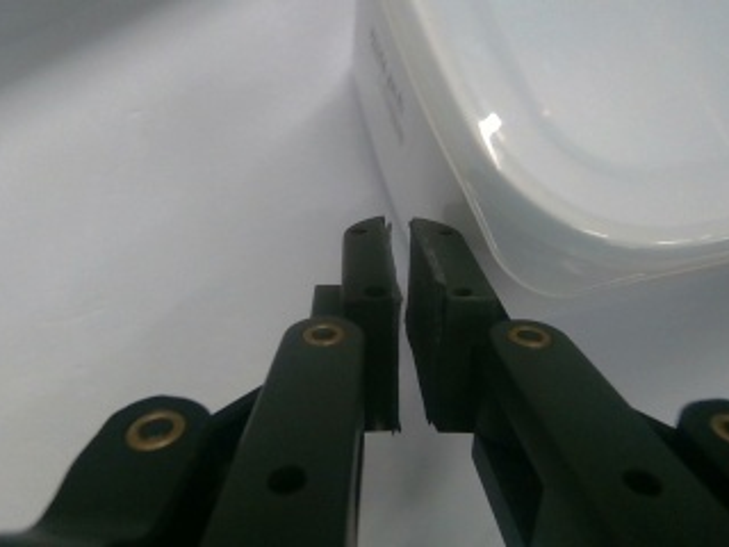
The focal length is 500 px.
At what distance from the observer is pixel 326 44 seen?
0.16 meters

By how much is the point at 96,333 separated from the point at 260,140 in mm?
68

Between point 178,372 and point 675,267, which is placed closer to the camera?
point 178,372

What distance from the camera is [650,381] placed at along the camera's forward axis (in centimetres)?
13.1

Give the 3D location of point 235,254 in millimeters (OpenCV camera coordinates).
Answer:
(-34, -5, 130)

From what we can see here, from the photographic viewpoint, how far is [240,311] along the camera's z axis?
0.12 metres

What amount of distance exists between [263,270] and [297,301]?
1.3 centimetres

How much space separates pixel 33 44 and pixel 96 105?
0.03m

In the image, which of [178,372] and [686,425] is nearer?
[686,425]

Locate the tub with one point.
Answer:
(609, 112)

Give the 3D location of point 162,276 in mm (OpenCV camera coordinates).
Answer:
(-52, 1, 126)

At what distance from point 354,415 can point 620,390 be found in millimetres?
97

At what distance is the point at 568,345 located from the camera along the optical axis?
0.07 m

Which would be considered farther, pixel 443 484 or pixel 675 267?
pixel 675 267

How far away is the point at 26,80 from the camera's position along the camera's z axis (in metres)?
0.14

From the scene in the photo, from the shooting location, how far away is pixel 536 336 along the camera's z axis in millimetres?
78

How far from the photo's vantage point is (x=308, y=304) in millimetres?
128

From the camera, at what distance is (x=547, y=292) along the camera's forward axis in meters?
0.13
